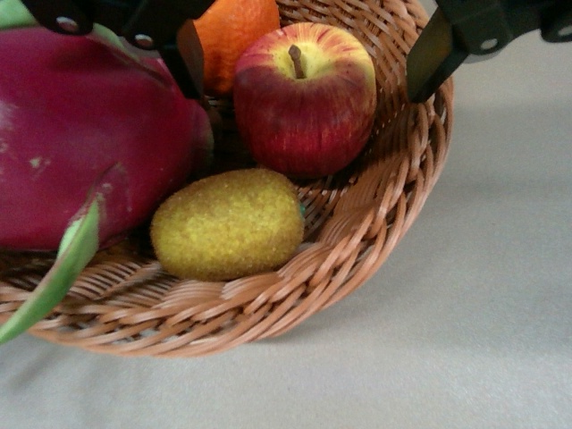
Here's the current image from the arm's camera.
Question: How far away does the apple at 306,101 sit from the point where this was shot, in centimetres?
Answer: 14.4 cm.

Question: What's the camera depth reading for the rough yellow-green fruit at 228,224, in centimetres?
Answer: 13.4 cm.

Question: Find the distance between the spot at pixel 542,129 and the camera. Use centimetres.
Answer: 21.4 cm.

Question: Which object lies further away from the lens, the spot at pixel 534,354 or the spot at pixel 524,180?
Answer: The spot at pixel 524,180.

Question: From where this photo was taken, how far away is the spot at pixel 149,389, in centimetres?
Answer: 17.8 cm.

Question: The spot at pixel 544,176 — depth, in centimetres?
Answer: 20.3 cm.

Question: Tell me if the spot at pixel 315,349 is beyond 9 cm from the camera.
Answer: Yes.

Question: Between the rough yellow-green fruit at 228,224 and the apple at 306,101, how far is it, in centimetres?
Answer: 6.0 cm.

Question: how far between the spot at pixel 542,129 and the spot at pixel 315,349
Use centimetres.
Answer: 19.3 cm.

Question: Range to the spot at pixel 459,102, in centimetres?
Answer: 22.7 cm.

